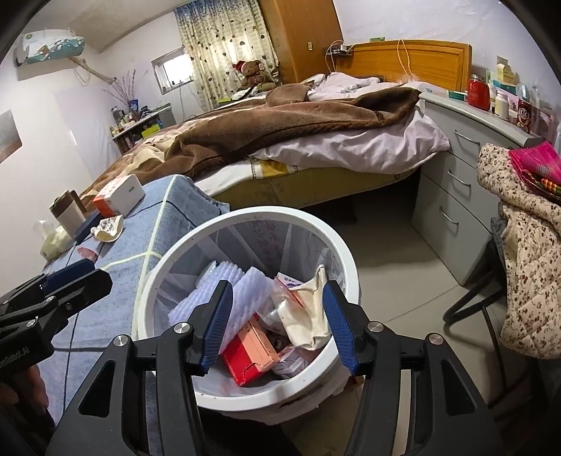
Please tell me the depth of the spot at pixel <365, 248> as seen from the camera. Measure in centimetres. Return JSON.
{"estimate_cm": 80.5}

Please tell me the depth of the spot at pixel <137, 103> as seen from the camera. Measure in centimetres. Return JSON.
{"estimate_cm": 201.3}

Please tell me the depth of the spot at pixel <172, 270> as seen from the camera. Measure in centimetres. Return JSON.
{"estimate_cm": 26.1}

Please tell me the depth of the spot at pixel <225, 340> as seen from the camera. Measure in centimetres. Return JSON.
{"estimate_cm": 21.2}

